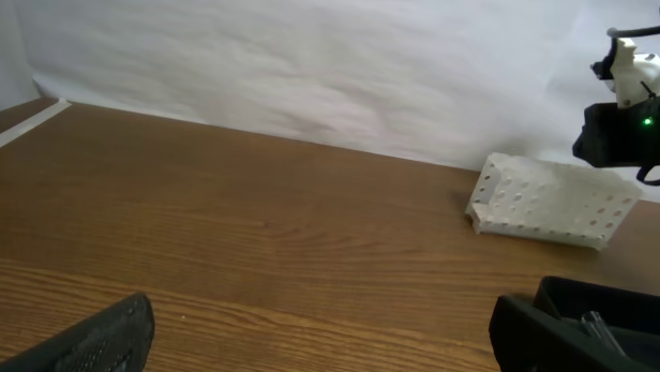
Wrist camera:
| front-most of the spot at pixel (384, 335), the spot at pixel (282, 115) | the spot at pixel (384, 335) |
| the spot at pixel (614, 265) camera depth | 0.451 m |
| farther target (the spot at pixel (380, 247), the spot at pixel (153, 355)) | the spot at pixel (380, 247) |
